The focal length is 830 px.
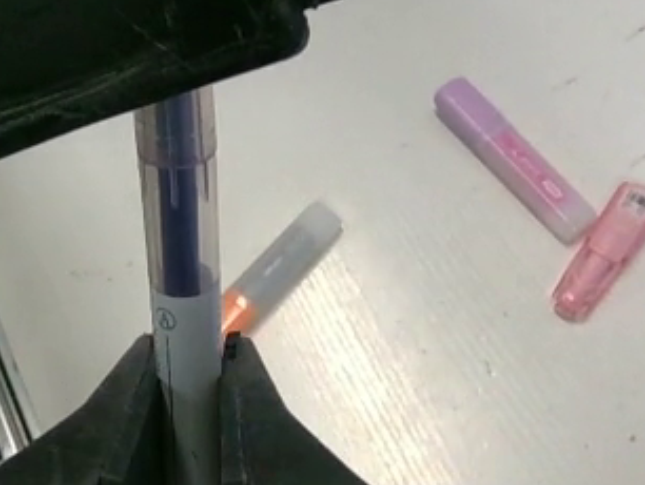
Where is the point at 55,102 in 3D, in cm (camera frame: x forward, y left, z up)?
(9.8, 3.2, 1.7)

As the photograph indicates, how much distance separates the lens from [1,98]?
3.96 inches

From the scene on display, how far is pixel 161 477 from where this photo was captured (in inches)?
5.10

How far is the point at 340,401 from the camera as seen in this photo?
1.492ft

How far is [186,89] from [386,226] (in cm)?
40.2

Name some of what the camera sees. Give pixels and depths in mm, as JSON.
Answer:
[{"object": "lilac highlighter", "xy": [511, 154], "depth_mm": 485}]

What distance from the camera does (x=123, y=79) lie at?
3.70 inches

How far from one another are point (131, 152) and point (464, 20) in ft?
0.754

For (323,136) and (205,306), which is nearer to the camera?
(205,306)

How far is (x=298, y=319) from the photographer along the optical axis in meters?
0.476

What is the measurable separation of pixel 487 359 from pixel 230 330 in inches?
5.54

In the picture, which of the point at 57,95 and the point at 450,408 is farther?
the point at 450,408

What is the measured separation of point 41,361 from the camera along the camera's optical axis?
0.481 metres

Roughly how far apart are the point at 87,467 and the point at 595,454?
392 millimetres

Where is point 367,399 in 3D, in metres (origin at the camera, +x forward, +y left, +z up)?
(0.454, -0.023, -0.085)

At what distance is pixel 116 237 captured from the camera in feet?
1.663

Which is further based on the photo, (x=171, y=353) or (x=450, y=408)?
(x=450, y=408)

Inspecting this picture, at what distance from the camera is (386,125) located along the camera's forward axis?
1.700 feet
